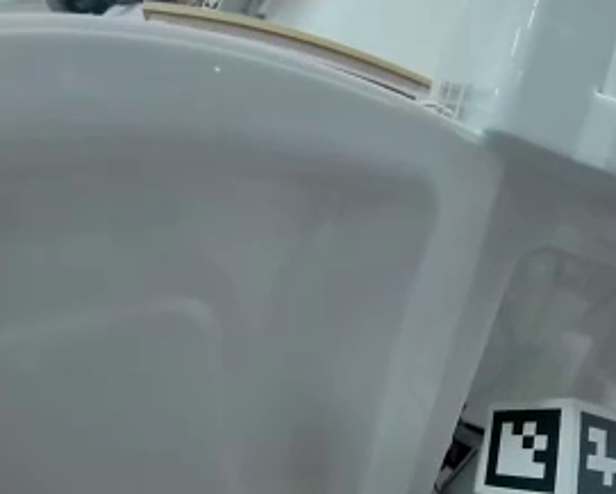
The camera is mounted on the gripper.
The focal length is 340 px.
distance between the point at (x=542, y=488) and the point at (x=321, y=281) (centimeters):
16.2
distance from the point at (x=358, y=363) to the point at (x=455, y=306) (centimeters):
4.3
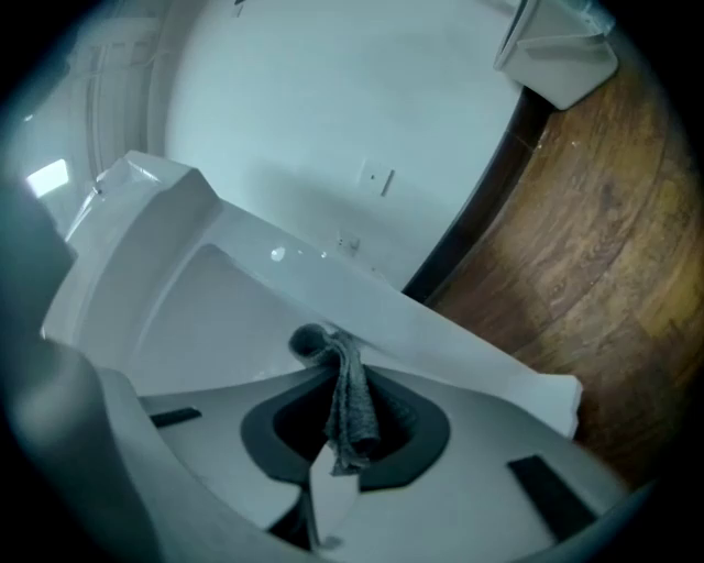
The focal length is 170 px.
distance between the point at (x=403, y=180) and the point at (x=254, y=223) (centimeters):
47.9
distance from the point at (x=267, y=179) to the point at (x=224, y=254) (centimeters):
70.2
